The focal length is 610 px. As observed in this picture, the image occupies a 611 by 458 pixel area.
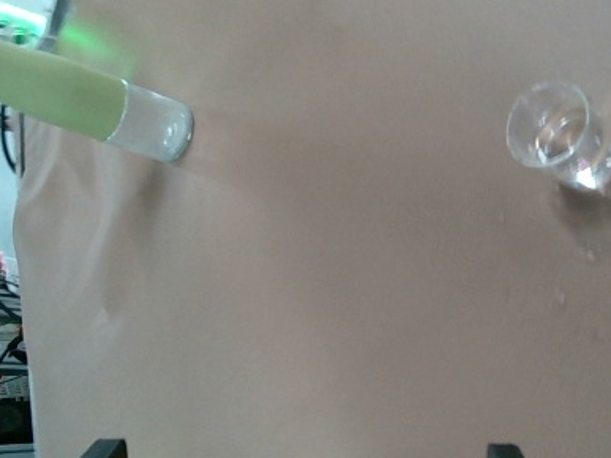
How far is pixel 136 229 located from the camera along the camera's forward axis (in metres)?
0.752

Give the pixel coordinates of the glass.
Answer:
(562, 136)

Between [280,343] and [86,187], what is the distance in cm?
48.0

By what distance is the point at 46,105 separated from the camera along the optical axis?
612 millimetres

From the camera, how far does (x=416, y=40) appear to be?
0.486 metres

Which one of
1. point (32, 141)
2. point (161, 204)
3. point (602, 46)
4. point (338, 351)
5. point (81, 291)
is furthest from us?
point (32, 141)

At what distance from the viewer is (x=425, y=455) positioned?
1.327 ft

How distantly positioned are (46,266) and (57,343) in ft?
0.442

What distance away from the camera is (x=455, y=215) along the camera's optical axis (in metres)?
0.426

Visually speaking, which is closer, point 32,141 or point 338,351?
point 338,351

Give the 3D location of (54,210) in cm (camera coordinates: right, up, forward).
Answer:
(-37.4, 2.7, 94.4)

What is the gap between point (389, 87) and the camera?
0.498 metres

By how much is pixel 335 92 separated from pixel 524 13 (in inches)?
7.15

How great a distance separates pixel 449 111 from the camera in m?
0.448

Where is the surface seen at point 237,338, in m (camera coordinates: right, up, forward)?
(-0.062, -0.102, 0.572)

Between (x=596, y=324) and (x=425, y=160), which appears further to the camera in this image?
(x=425, y=160)

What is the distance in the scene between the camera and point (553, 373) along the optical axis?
0.352 meters

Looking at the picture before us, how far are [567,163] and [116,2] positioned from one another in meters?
0.794
